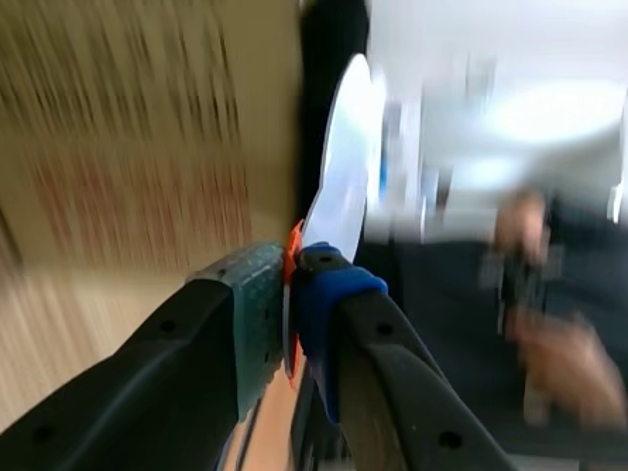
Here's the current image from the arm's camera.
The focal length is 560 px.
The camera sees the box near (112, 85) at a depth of 15.0 centimetres.
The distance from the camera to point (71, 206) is 17.7 centimetres.
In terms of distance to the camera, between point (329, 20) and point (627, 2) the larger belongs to point (627, 2).
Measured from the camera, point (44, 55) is 14.9 centimetres away.
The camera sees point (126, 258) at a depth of 18.6 centimetres.
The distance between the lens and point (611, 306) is 87.5 centimetres.
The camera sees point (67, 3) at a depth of 13.9 centimetres.
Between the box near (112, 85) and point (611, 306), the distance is 92.0 centimetres.
